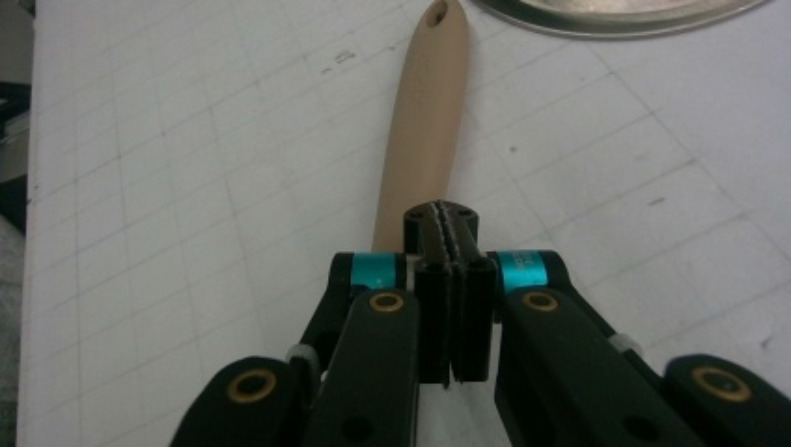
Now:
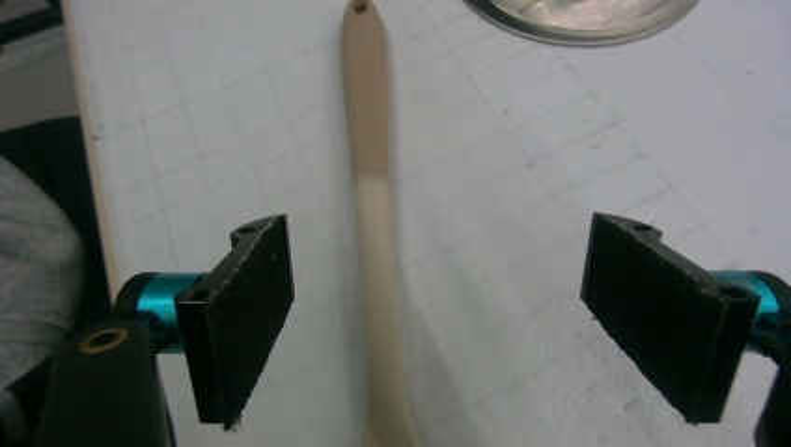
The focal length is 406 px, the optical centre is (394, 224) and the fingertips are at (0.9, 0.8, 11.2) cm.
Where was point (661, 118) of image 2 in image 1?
[779, 146]
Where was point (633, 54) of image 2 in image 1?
[722, 43]
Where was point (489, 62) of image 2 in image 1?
[491, 75]
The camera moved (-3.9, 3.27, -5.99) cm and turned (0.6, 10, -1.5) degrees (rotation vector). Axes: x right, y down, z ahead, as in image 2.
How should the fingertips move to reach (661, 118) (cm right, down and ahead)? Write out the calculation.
Match in image 1: (779, 146)
Lens distortion: small
Without the rotation = (779, 146) rotated by (-0.6, -10, 1.5) degrees = (664, 168)
Shift in y = 168 - 118 = 50 px
Pixels from centre = 168 - 224 = -56 px
Depth = (focal length * move down - pixels from centre * move ahead) / shift = (406 * 3.27 - (-56) * (-5.99)) / 50 = (1327.62 - 335.44) / 50 = 992.18 / 50 = 19.8 cm
Right of the camera ~ 13.1 cm
Down from the camera ~ -5.3 cm
Offset = (right, down, depth) - fingertips = (13.1, -5.3, 19.8) - (0.9, 0.8, 11.2) = (12.2, -6.1, 8.6) cm
Between the fingers? no
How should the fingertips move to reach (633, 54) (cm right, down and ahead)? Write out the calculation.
Match in image 1: (722, 43)
Lens distortion: small
Without the rotation = (722, 43) rotated by (-0.6, -10, 1.5) degrees = (621, 75)
Shift in y = 75 - 54 = 21 px
Pixels from centre = 75 - 224 = -149 px
Depth = (focal length * move down - pixels from centre * move ahead) / shift = (406 * 3.27 - (-149) * (-5.99)) / 21 = (1327.62 - 892.51) / 21 = 435.11 / 21 = 20.7 cm
Right of the camera ~ 12.3 cm
Down from the camera ~ -8.8 cm
Offset = (right, down, depth) - fingertips = (12.3, -8.8, 20.7) - (0.9, 0.8, 11.2) = (11.4, -9.6, 9.5) cm
Between the fingers? no
